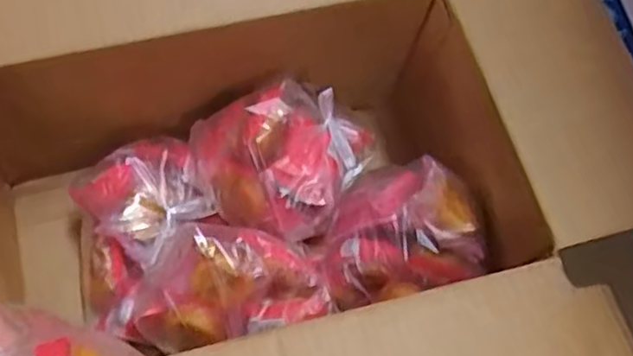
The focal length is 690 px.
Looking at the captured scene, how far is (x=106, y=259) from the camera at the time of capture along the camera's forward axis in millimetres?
636

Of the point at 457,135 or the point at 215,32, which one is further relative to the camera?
the point at 457,135

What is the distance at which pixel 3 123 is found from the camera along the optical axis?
2.015ft

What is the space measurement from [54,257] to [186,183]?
170mm

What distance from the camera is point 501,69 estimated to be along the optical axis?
0.602 meters

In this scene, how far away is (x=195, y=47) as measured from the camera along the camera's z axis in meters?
0.594

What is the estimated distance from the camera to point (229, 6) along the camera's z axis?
23.93 inches

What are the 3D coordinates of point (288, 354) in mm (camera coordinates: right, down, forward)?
(-20, 121, 479)

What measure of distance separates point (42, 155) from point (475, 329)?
454mm

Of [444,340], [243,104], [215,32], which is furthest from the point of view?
[243,104]

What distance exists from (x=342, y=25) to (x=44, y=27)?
260mm

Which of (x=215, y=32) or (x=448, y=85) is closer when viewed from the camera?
(x=215, y=32)

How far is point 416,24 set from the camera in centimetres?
64.9

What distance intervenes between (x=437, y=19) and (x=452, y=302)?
27.2 centimetres

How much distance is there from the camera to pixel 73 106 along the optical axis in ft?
2.060

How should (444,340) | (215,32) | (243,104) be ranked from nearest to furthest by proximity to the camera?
(444,340), (215,32), (243,104)

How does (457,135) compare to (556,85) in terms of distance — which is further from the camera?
(457,135)

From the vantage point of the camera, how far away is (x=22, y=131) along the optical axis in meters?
0.641

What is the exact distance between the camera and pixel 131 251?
639 millimetres

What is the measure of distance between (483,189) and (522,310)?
180 mm

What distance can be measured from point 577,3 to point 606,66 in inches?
2.37

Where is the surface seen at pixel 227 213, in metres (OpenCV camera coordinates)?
(-0.083, 0.034, 0.645)

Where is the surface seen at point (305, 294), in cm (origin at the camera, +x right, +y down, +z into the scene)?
(-0.9, 9.7, 58.2)
